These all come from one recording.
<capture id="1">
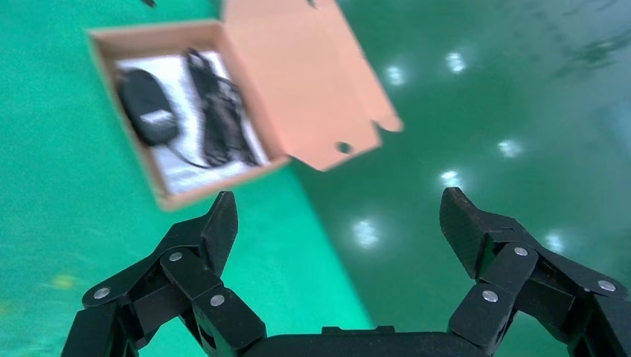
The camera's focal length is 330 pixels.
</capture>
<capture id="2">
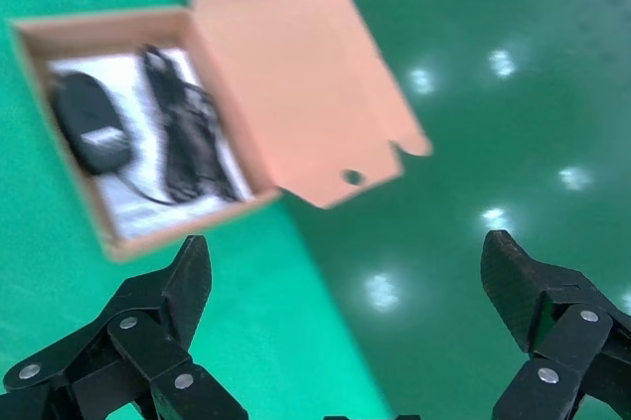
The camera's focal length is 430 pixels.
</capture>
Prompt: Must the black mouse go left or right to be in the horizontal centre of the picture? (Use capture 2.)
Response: Right.

